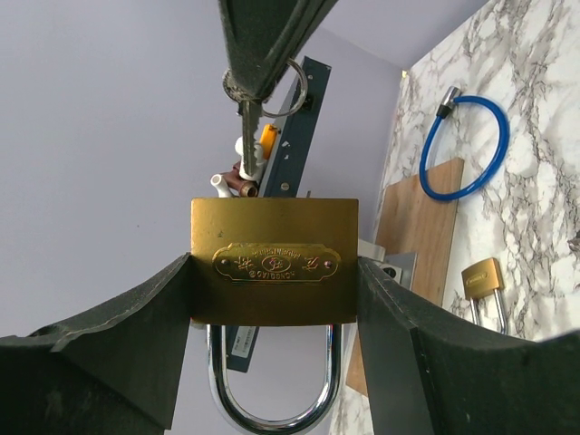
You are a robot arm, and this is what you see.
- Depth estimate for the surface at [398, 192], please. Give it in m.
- Looks like 0.768 m.
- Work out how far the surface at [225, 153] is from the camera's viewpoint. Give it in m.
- Roughly 0.762 m.
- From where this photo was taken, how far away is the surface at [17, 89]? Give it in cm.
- 64.3 cm.
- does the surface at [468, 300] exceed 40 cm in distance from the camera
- yep
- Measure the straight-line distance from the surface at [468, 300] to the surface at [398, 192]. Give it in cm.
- Around 31.9 cm, point to point.
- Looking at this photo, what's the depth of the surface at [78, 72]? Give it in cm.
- The camera is 68.4 cm from the surface at [78, 72].
